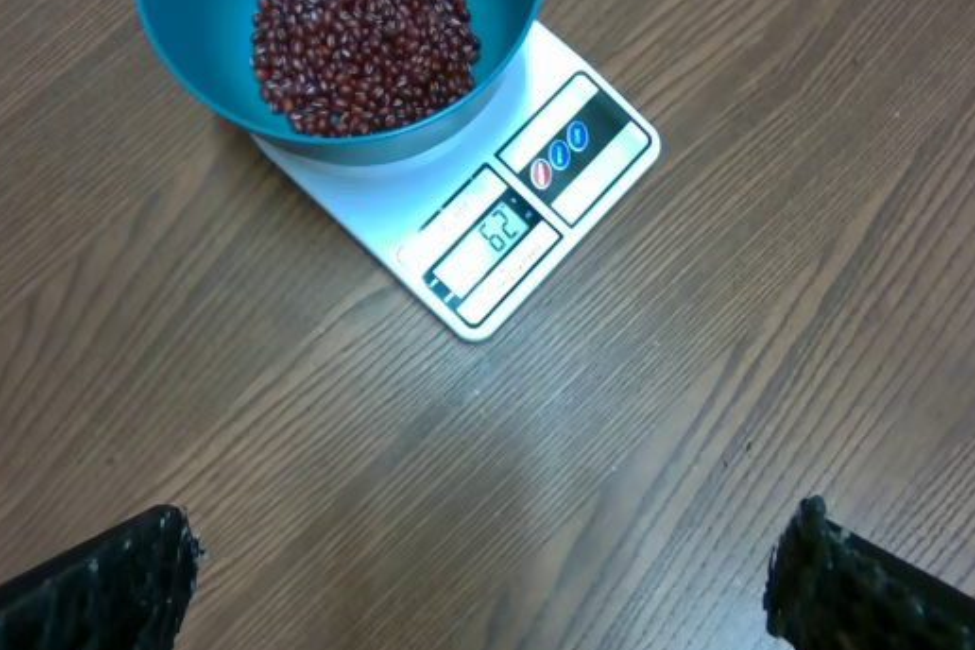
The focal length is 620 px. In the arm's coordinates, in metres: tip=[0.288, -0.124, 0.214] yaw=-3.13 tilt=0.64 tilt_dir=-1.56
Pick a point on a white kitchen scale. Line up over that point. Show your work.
White kitchen scale: at (473, 212)
Spot straight below the gripper: (488, 468)
Offset right in the picture: about -0.010 m
Offset up in the picture: about 0.129 m
Picture right, in the arm's axes = (cos(yaw), sin(yaw)) = (cos(-3.13), sin(-3.13)) = (-1.000, -0.012)
Picture up, in the arm's axes = (-sin(yaw), cos(yaw)) = (0.012, -1.000)
Move = offset right * picture right + offset up * picture up = -0.010 * (-1.000, -0.012) + 0.129 * (0.012, -1.000) = (0.012, -0.129) m
Goal = tip + move = (0.288, -0.124) + (0.012, -0.129) = (0.300, -0.253) m
Distance to move = sqrt(0.012^2 + (-0.129)^2) = 0.130 m
Lined up before moving (within 0.02 m)? 0.130 >= 0.02, so no
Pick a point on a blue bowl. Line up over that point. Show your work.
Blue bowl: at (195, 14)
Spot straight below the gripper: (488, 468)
Offset right in the picture: about -0.134 m
Offset up in the picture: about 0.200 m
Picture right, in the arm's axes = (cos(yaw), sin(yaw)) = (cos(-3.13), sin(-3.13)) = (-1.000, -0.012)
Picture up, in the arm's axes = (-sin(yaw), cos(yaw)) = (0.012, -1.000)
Move = offset right * picture right + offset up * picture up = -0.134 * (-1.000, -0.012) + 0.200 * (0.012, -1.000) = (0.136, -0.198) m
Goal = tip + move = (0.288, -0.124) + (0.136, -0.198) = (0.424, -0.322) m
Distance to move = sqrt(0.136^2 + (-0.198)^2) = 0.240 m
Lined up before moving (within 0.02 m)? 0.240 >= 0.02, so no
